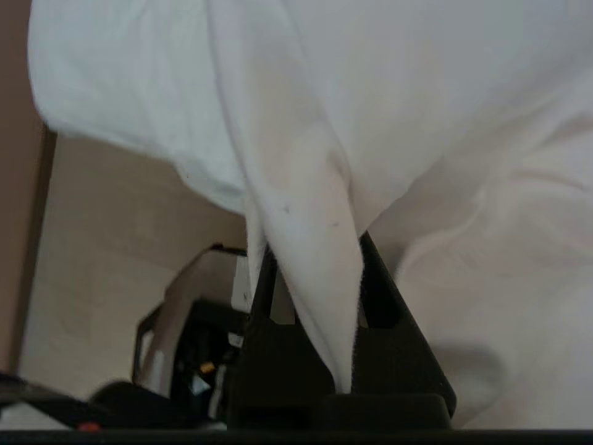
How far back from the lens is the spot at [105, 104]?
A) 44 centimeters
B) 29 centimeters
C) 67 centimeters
A

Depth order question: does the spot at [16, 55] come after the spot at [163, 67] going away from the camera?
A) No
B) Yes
B

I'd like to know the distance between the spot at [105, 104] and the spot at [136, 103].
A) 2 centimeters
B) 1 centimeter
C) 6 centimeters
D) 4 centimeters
C

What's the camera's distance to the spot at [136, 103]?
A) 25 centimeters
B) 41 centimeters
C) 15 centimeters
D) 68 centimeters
B

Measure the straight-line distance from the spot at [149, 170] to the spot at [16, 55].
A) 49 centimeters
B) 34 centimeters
A

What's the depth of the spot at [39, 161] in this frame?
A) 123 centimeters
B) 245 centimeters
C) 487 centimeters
A

